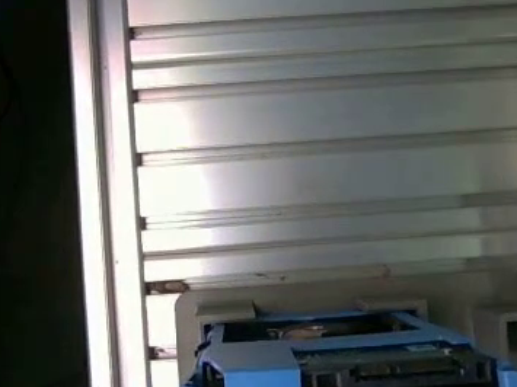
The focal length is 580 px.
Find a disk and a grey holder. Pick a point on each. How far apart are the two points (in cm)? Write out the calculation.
Disk: at (363, 371), depth ≈ 20.2 cm
Grey holder: at (508, 328), depth ≈ 33.9 cm
Difference across the image ≈ 11.5 cm
Depth difference = 33.9 − 20.2 = 13.7 cm
Total distance = √(difference across the image² + depth difference²) = √(11.5² + 13.7²) = 17.9 cm
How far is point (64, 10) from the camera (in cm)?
119.7
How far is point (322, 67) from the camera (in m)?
0.36
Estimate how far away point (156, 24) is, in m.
0.36
